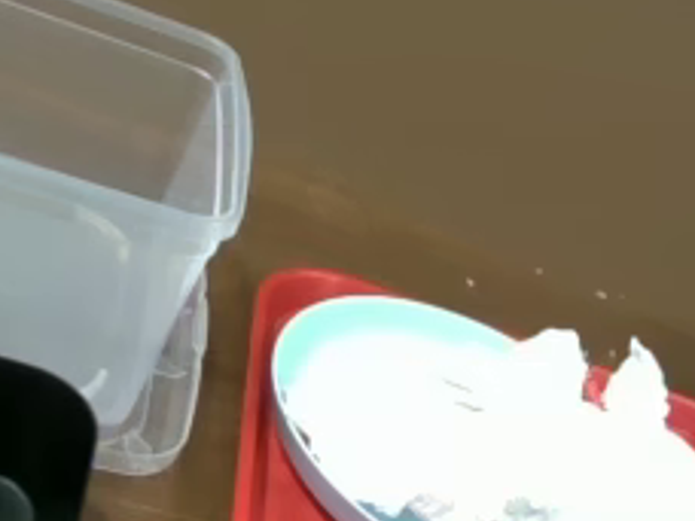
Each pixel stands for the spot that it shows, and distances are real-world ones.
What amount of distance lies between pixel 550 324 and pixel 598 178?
0.356ft

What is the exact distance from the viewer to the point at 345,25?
1.914 ft

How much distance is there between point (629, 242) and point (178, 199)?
337 millimetres

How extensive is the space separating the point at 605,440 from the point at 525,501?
46 mm

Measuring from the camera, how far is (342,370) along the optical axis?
1.494 feet

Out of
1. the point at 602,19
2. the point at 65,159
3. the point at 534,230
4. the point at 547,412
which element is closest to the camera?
the point at 547,412

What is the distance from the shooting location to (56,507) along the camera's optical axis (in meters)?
0.308

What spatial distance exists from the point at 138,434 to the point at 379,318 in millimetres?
164

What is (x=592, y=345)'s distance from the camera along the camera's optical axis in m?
0.600

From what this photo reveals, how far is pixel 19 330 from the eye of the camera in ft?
1.056

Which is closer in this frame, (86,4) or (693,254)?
(86,4)

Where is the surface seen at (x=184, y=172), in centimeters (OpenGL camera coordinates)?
(-7.8, 4.2, -46.9)

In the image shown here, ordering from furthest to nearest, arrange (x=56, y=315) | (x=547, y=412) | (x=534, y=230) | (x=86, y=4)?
(x=534, y=230)
(x=86, y=4)
(x=547, y=412)
(x=56, y=315)

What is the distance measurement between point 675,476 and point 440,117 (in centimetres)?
32.4

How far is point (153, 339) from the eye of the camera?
1.095 feet

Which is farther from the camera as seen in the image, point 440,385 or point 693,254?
point 693,254

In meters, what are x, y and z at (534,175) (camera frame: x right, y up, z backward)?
(0.119, 0.054, -0.639)

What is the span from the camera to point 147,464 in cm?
35.2

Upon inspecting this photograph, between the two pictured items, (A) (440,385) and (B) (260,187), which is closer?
(A) (440,385)

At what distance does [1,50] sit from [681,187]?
0.428 m

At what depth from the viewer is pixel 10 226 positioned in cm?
29.8

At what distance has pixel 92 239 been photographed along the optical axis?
0.304 m

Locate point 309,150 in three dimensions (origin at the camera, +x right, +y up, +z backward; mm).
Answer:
(-24, 68, -620)
